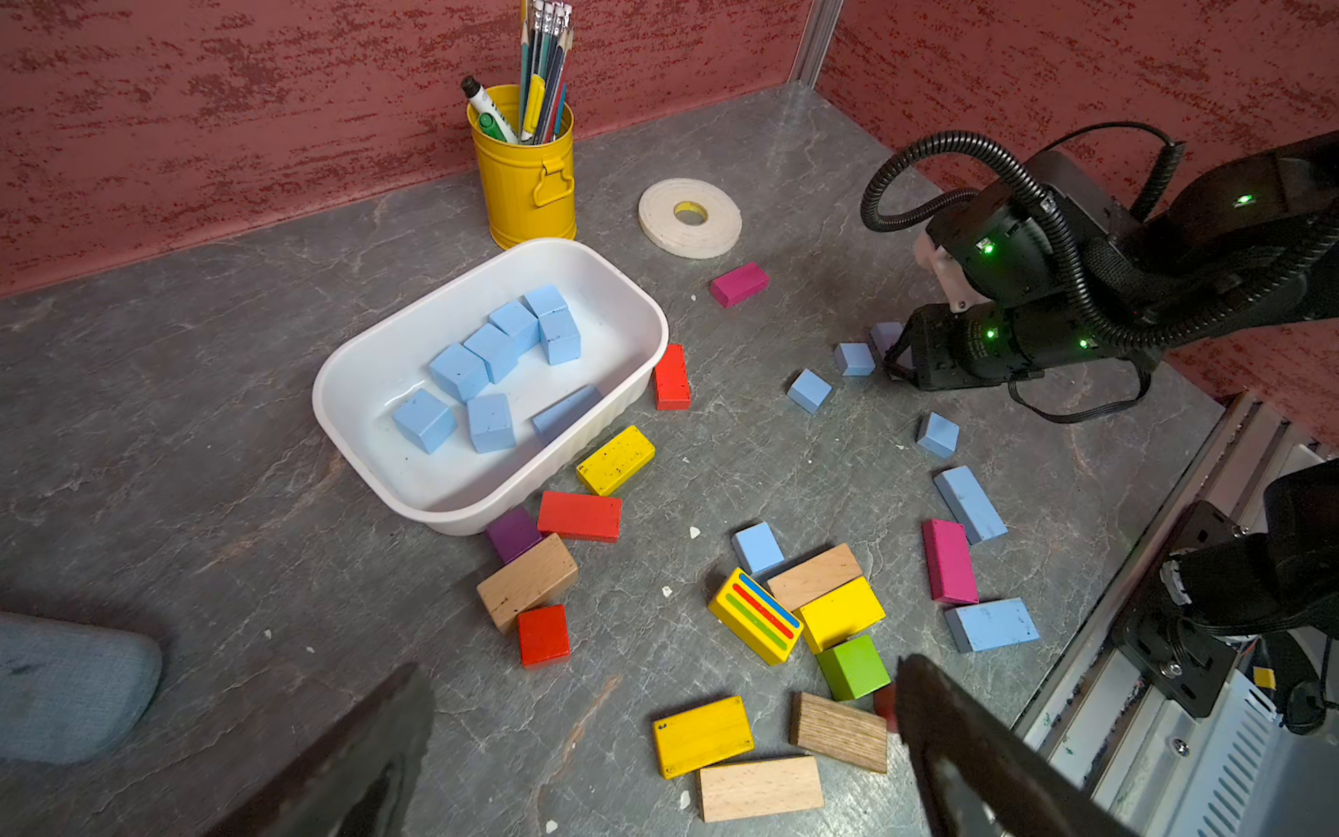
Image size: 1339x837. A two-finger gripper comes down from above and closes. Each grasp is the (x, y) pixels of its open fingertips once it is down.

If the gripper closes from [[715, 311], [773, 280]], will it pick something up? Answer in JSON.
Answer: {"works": true}

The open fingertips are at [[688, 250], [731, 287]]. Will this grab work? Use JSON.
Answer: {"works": false, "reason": "finger_hits_object"}

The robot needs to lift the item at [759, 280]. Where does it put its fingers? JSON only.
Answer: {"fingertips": [[717, 270], [760, 309]]}

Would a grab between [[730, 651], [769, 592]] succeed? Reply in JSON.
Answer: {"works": true}

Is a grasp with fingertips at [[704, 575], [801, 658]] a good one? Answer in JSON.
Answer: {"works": true}

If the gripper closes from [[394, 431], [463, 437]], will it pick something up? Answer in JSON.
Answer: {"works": true}

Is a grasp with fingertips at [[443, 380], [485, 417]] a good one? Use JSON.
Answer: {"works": false, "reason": "misses"}

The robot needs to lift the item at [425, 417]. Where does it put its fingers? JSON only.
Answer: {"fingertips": [[396, 442], [464, 421]]}

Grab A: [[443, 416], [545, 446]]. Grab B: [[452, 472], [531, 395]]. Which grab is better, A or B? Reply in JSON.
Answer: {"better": "B", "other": "blocked"}

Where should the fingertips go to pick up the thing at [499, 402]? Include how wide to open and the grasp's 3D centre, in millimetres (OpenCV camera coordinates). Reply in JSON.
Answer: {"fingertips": [[461, 437], [526, 424]], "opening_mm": 50, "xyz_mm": [-138, 13, 382]}

